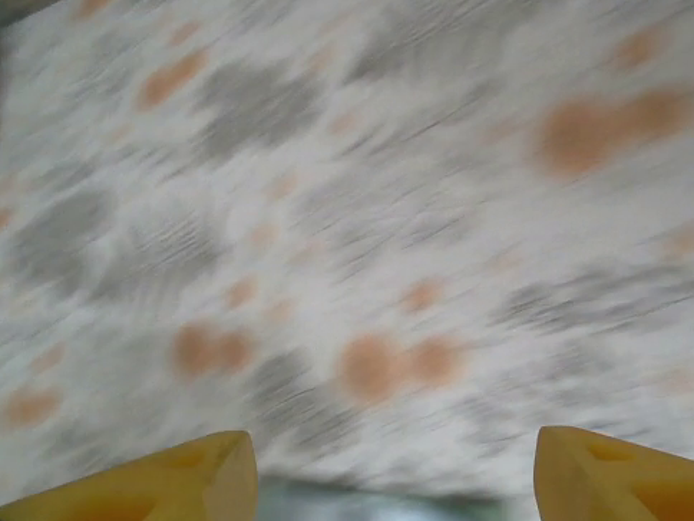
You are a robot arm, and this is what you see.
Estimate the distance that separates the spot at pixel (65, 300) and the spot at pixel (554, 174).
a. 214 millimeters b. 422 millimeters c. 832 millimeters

b.

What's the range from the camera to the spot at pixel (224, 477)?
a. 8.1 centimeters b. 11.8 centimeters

a.

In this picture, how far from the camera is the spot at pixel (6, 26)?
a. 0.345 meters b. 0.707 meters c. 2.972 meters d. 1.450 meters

b.

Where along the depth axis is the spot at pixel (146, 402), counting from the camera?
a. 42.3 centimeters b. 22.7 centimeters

a.

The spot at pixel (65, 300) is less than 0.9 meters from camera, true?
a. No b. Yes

b.

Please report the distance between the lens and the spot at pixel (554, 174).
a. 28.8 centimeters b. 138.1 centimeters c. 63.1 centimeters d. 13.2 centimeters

a.

